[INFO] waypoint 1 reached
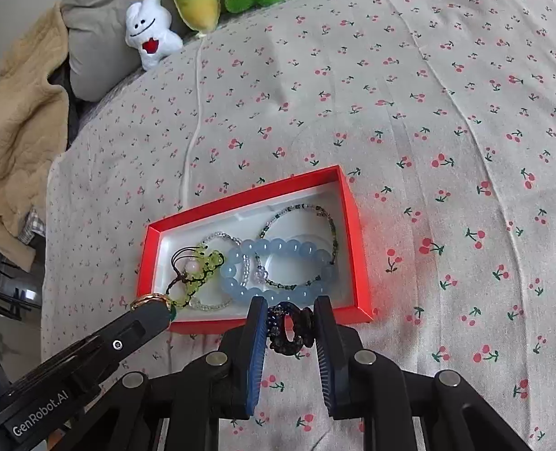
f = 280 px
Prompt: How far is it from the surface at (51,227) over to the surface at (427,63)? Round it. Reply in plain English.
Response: Looks like 85 centimetres.

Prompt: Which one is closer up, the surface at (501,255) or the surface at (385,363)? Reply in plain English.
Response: Looks like the surface at (385,363).

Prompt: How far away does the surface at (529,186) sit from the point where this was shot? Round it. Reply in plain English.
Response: Maybe 16 centimetres.

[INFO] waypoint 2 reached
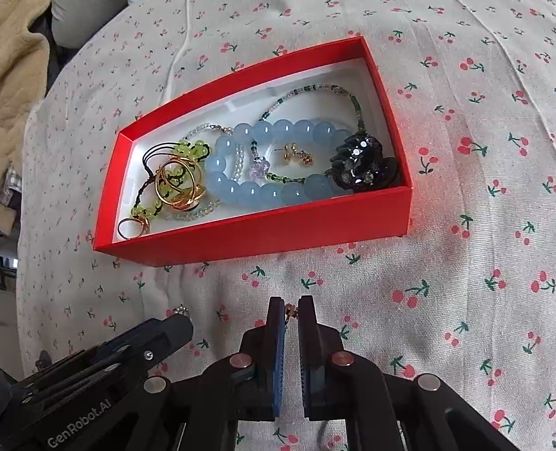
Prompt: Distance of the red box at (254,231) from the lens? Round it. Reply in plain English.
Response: Depth: 12 centimetres.

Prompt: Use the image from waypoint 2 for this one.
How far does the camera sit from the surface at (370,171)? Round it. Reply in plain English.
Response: Estimated at 10 centimetres.

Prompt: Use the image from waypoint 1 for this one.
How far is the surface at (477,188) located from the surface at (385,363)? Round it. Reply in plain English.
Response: approx 18 centimetres

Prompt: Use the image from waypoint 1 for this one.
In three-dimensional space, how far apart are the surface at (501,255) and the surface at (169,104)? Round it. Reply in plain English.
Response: roughly 46 centimetres

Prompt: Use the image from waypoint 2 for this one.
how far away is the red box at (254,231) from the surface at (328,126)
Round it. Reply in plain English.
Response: They're about 6 centimetres apart.

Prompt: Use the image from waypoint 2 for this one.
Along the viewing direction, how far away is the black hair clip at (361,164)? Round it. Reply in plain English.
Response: I'd estimate 10 centimetres.

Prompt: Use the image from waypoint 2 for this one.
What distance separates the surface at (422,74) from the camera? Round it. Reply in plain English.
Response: The depth is 16 centimetres.

